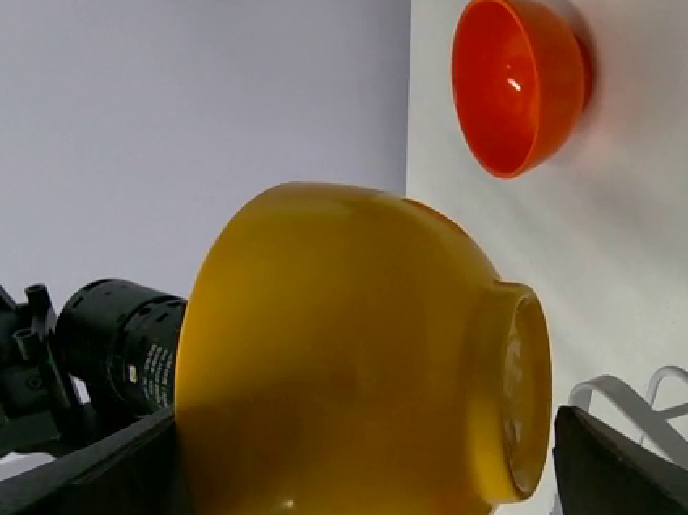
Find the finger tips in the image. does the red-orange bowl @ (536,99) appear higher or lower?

Higher.

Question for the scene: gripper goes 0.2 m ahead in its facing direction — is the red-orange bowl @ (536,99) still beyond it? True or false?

True.

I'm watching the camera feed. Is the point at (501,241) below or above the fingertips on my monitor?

Above.

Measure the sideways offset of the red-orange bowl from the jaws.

Right by 0.076 m.

